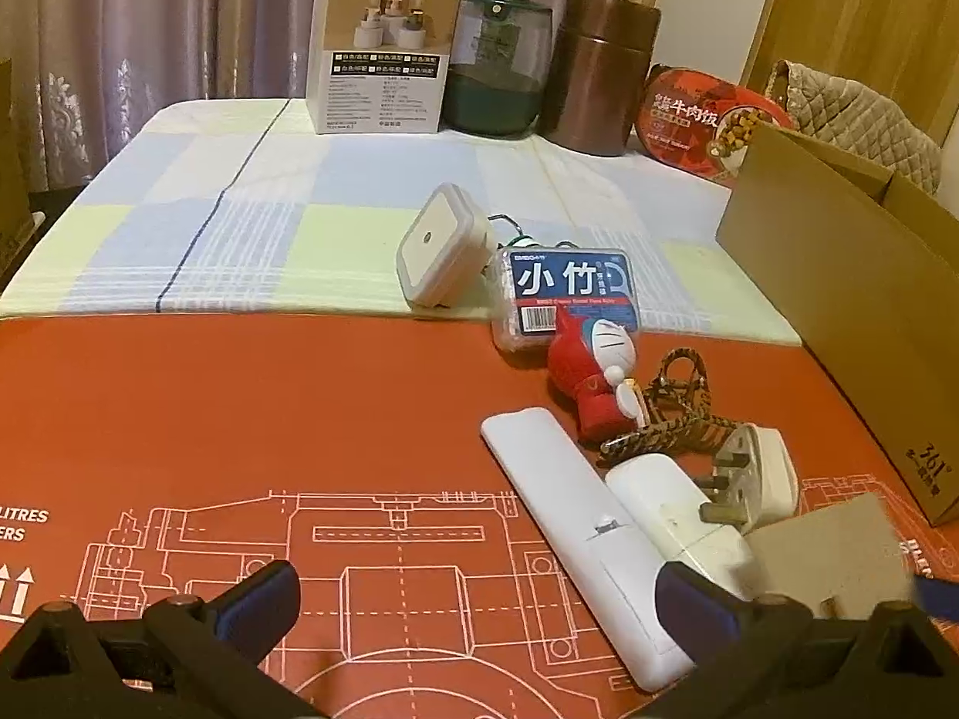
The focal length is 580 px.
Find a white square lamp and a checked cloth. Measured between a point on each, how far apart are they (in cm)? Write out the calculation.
White square lamp: pixel (440, 246), depth ≈ 31.2 cm
Checked cloth: pixel (224, 231), depth ≈ 36.8 cm
Offset in the image plane ≈ 16.6 cm
Depth offset = 36.8 − 31.2 = 5.6 cm
Distance = √(offset in the image plane² + depth offset²) = √(16.6² + 5.6²) = 17.5 cm
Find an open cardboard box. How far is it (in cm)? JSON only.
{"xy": [903, 323], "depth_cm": 29.6}
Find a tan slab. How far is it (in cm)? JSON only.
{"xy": [834, 555], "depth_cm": 19.7}
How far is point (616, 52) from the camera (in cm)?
51.7
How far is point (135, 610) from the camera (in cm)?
18.2
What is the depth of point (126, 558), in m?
0.20
